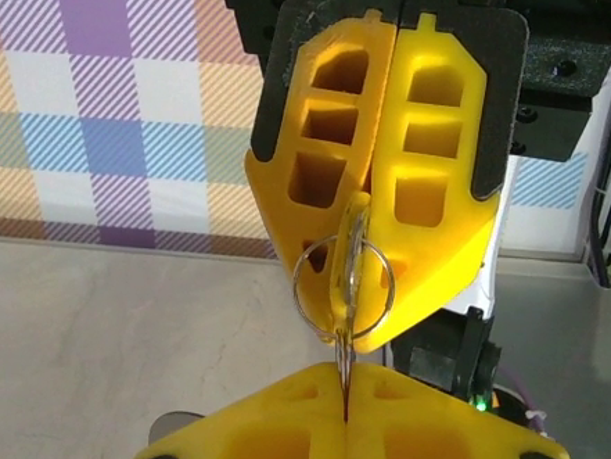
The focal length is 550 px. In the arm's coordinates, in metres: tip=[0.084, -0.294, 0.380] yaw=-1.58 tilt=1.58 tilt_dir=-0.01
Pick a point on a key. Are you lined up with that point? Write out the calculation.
Key: pixel (356, 260)
Spot straight below the gripper: below the picture
Offset right in the picture ≈ 0.001 m
Offset up in the picture ≈ 0.014 m
Picture right, in the arm's axes = (cos(yaw), sin(yaw)) = (cos(-1.58), sin(-1.58)) = (-0.009, -1.000)
Picture up, in the arm's axes = (-sin(yaw), cos(yaw)) = (1.000, -0.009)
Move = offset right * picture right + offset up * picture up = 0.001 * (-0.009, -1.000) + 0.014 * (1.000, -0.009) = (0.014, -0.001) m
Target = tip + move = (0.084, -0.294) + (0.014, -0.001) = (0.098, -0.295) m
Distance to move = sqrt(0.014^2 + (-0.001)^2) = 0.014 m
Lined up (within 0.02 m)? 0.014 < 0.02, so yes
